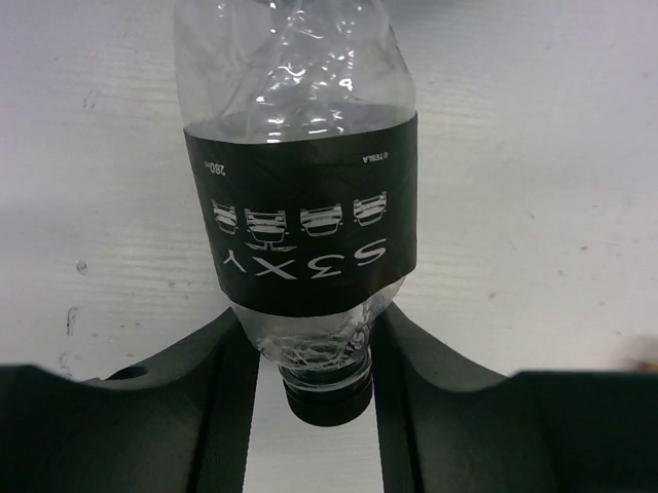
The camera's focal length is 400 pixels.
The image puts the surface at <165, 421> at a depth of 2.5 in.
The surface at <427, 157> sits 6.7 in from the camera.
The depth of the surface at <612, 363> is 8.2 in.
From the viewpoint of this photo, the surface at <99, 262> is 6.2 in away.
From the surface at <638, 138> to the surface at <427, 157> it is 4.1 in.
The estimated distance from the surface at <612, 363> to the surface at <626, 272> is 1.9 in.
